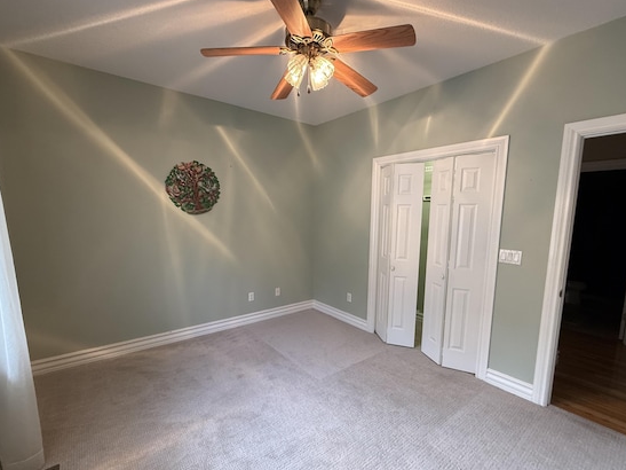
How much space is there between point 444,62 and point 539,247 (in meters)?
1.67

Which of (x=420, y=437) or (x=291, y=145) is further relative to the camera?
(x=291, y=145)

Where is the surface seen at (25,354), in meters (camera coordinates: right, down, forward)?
(-1.62, 0.68, 1.64)

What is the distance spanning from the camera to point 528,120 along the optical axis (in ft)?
7.52

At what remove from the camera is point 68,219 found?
8.82ft

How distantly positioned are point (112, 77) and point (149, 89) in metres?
0.30

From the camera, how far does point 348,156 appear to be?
3826 millimetres

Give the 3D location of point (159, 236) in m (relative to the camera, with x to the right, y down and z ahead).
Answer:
(-1.63, 0.03, 3.14)

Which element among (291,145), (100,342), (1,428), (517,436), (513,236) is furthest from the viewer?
(291,145)

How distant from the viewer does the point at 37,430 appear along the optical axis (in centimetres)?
165

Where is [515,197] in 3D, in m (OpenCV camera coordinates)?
(1.65, -0.29, 2.36)

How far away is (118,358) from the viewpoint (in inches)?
113

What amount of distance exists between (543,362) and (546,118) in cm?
186

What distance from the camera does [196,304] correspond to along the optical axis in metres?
3.41

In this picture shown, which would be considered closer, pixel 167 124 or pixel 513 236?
pixel 513 236

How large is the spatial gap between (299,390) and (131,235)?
88.2 inches

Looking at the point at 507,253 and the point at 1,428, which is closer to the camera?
the point at 1,428

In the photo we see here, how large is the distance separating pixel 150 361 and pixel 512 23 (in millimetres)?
4000

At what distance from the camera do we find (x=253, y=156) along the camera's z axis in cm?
374

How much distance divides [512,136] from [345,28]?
5.11 ft

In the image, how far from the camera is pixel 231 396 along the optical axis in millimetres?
2285

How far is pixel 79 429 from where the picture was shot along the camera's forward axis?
1.92 meters

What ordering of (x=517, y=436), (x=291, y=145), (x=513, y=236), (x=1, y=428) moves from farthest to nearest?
(x=291, y=145) > (x=513, y=236) > (x=517, y=436) > (x=1, y=428)
